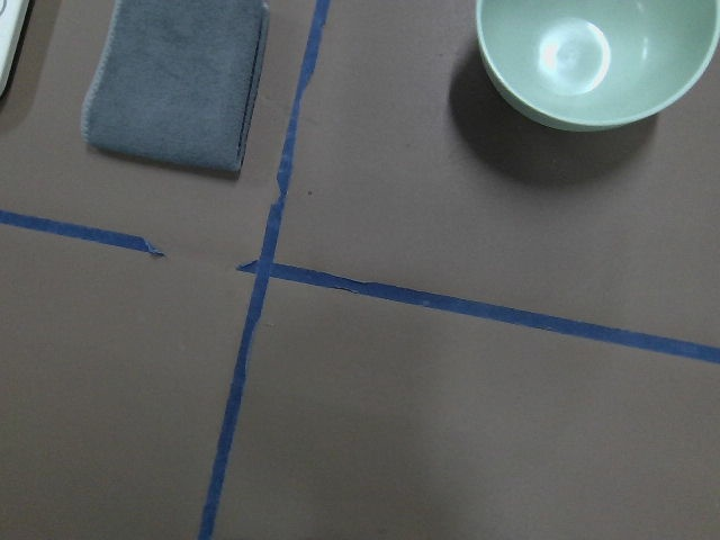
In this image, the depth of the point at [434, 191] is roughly 352 mm.
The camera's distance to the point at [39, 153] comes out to 382 mm.
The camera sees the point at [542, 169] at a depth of 346 mm.
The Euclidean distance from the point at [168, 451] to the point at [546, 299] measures 275 mm.
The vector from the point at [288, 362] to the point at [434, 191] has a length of 153 mm.
